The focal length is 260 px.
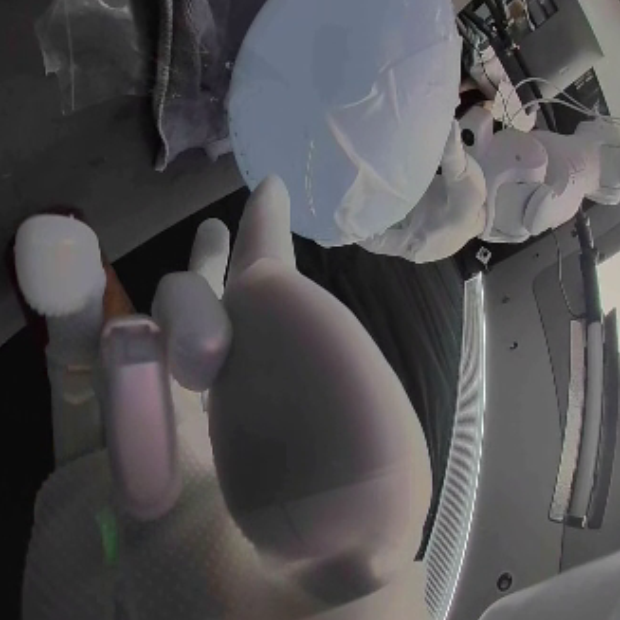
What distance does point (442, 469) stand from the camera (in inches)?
50.69

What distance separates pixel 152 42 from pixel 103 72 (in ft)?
0.110

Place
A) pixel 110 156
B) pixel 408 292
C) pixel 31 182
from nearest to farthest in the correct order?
pixel 31 182 < pixel 110 156 < pixel 408 292

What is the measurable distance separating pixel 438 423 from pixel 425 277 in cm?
77.4

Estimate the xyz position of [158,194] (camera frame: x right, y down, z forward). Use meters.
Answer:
(-0.164, -0.104, 0.235)

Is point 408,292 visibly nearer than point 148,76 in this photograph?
No

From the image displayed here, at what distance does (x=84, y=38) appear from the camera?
62 mm

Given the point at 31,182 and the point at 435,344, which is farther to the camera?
the point at 435,344

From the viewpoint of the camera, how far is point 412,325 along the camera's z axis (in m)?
1.395

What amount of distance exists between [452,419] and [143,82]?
1846mm

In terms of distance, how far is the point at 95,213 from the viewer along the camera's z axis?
0.169 m

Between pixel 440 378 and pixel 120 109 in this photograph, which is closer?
pixel 120 109

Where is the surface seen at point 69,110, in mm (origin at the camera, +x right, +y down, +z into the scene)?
(-134, -95, 83)

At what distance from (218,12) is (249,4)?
0.027 metres

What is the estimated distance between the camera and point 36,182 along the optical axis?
9.3cm

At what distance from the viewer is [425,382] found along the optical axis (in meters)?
1.348

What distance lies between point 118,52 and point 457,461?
1764mm

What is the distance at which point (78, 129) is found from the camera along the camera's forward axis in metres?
0.098

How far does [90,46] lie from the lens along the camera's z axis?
68 millimetres

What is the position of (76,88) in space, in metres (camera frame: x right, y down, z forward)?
(-0.123, -0.101, 0.078)

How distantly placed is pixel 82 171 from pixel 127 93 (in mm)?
62

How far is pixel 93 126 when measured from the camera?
0.350 feet

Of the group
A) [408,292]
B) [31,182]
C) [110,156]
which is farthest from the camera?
[408,292]
